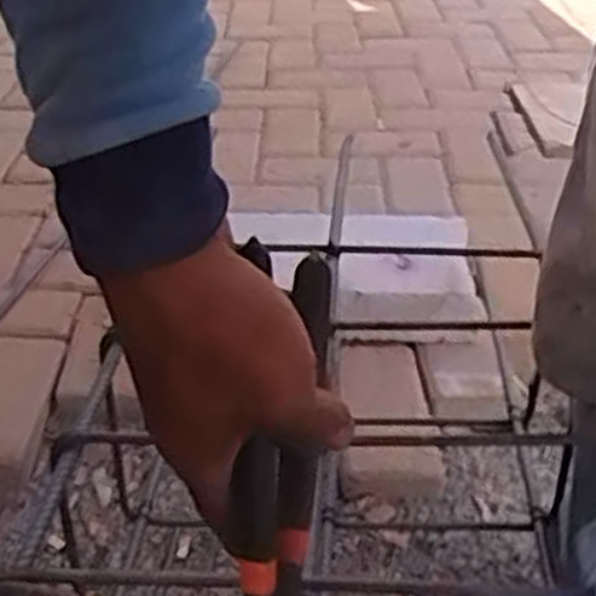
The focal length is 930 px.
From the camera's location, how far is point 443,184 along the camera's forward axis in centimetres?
152.5

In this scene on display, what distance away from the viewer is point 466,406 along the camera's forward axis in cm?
107.5

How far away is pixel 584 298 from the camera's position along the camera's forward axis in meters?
0.555

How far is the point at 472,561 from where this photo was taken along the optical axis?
0.948 m

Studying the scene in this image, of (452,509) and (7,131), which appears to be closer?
(452,509)

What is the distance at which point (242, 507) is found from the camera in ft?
1.137

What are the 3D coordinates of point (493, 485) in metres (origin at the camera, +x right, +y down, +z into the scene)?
(0.205, 0.196, 1.023)

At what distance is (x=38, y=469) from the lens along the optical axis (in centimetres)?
101.0

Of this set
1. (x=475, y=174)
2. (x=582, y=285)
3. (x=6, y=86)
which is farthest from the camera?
(x=6, y=86)

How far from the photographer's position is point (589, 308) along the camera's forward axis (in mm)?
555

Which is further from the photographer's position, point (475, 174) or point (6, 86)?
point (6, 86)

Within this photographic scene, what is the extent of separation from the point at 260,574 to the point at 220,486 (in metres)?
0.035

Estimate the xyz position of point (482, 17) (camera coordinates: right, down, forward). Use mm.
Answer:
(451, -686, 2252)

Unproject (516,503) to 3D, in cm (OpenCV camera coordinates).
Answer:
(22.6, 21.2, 101.3)

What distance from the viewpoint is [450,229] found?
1253 mm

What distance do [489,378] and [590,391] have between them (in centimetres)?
50.3

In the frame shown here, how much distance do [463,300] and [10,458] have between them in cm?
54.3

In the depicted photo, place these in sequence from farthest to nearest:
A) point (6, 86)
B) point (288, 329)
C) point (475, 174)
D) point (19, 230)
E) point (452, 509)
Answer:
point (6, 86) → point (475, 174) → point (19, 230) → point (452, 509) → point (288, 329)

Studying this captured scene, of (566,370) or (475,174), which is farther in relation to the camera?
(475,174)

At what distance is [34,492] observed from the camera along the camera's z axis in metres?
0.997

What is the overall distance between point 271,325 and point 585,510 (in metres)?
0.452

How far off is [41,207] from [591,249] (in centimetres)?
102.7
